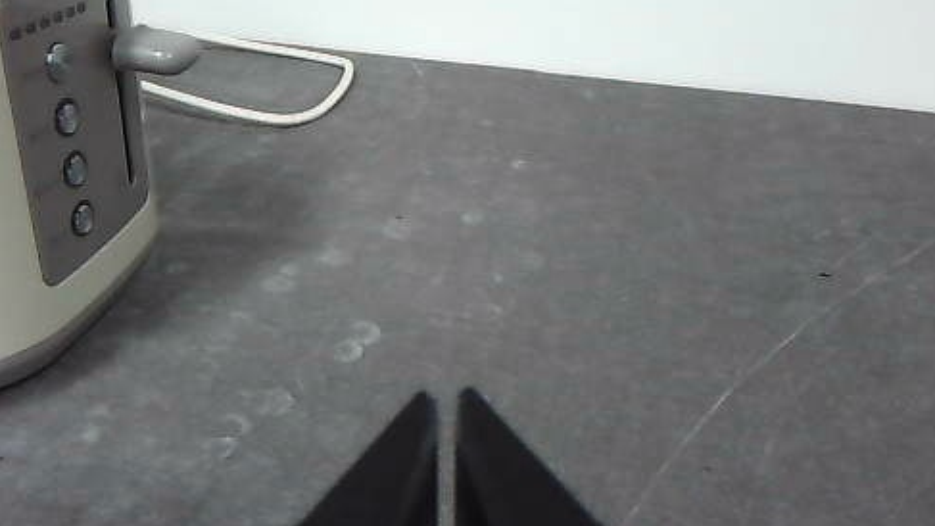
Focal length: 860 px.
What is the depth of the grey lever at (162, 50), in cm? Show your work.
Real size ≈ 3.2 cm
Endpoints: (112, 45), (198, 54)
Size in pixels = sqrt((198 - 112)^2 + (54 - 45)^2) = 86 px
Distance from the camera = focal length * real size / size in pixels = 860 * 3.2 / 86 = 32.0 cm
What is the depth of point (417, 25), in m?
0.745
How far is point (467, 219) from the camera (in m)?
0.491
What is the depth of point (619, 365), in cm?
37.7
